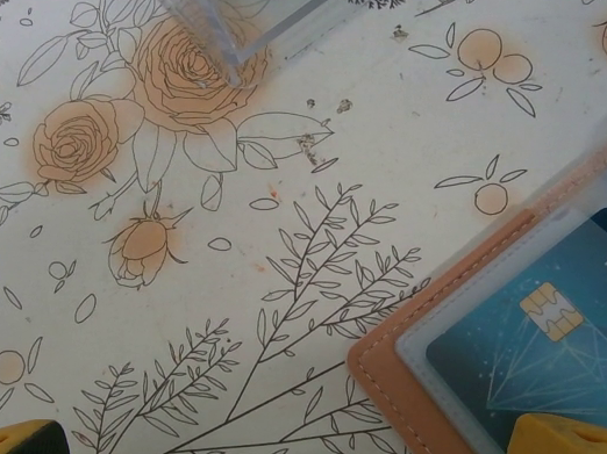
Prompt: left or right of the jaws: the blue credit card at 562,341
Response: Right

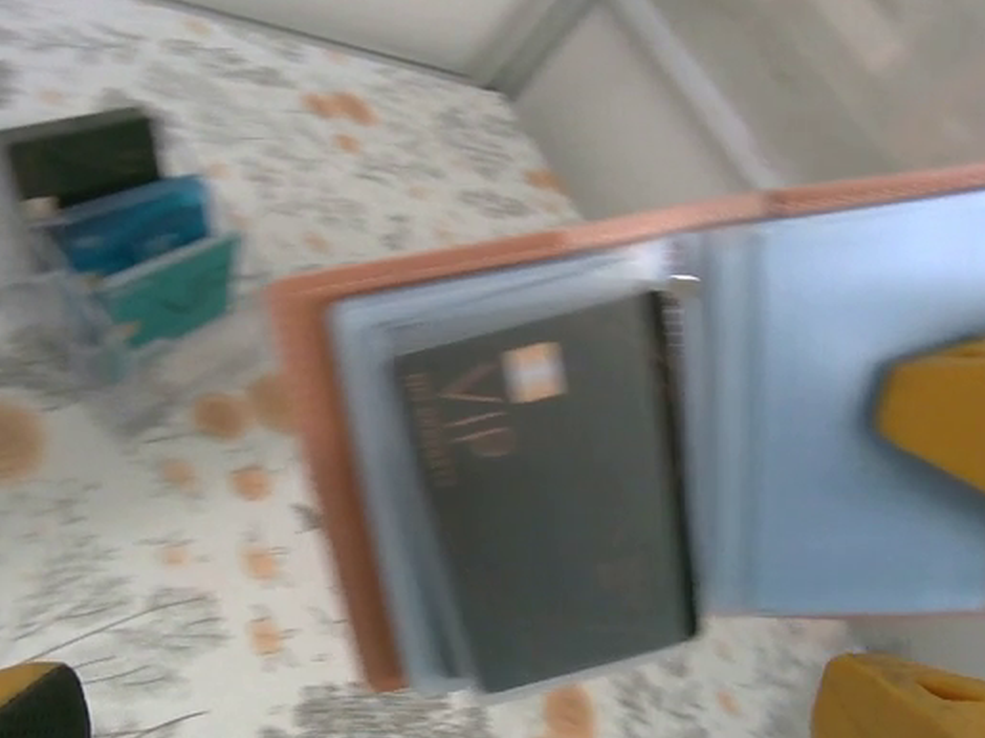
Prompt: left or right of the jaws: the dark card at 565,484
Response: Right

